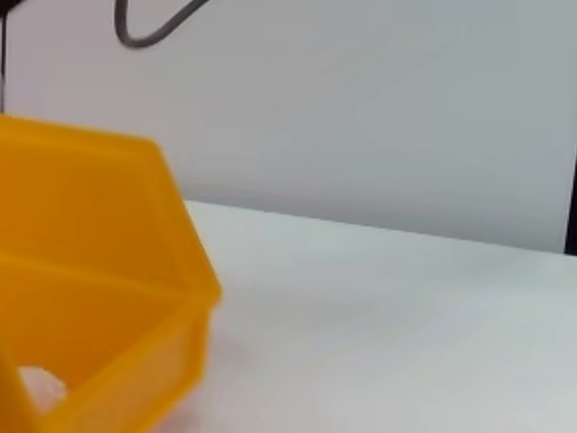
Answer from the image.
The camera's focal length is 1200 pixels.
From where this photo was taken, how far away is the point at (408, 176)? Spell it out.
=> eighty-three centimetres
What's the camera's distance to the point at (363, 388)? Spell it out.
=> fifty-seven centimetres
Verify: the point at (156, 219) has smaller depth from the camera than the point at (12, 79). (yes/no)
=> yes
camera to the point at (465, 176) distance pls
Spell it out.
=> eighty-two centimetres
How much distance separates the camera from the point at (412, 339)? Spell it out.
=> sixty-three centimetres
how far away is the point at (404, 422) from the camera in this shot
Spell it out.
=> fifty-four centimetres
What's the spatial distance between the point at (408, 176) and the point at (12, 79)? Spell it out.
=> twenty-nine centimetres
